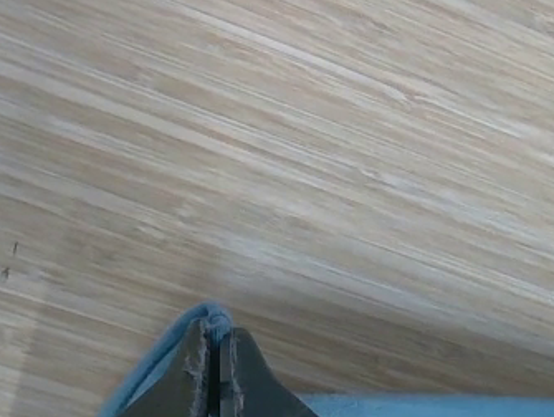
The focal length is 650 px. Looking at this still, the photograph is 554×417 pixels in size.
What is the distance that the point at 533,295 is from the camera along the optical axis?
0.23 metres

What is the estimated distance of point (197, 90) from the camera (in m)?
0.20

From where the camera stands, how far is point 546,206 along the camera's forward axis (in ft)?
0.75

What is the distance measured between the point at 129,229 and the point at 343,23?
93 millimetres

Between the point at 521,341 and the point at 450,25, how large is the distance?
110 mm

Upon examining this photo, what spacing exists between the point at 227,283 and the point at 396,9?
103 millimetres

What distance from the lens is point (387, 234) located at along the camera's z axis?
21.7 centimetres

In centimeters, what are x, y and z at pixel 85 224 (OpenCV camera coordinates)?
(-5.9, 0.5, 19.8)

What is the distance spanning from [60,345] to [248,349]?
97mm

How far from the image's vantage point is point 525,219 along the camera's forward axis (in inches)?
8.94

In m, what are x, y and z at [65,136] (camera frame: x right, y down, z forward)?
(-0.064, -0.022, 0.196)

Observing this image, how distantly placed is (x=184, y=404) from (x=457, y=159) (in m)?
0.15

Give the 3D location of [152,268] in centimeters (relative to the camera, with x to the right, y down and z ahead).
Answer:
(-3.9, 1.9, 20.2)

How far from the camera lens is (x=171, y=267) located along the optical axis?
203mm

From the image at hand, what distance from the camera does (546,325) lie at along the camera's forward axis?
0.756 feet

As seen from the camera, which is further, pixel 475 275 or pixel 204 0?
pixel 475 275

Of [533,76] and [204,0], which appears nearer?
[204,0]

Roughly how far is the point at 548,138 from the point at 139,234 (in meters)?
0.14

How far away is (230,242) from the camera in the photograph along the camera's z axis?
0.21 meters

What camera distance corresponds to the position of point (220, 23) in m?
0.20

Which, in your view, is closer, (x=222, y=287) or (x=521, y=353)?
(x=222, y=287)
